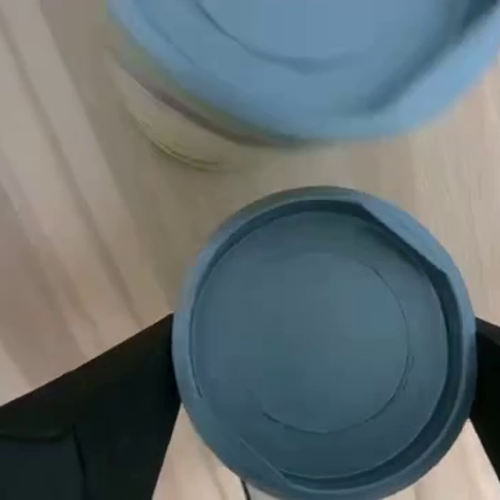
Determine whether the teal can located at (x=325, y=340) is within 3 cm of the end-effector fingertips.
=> Yes
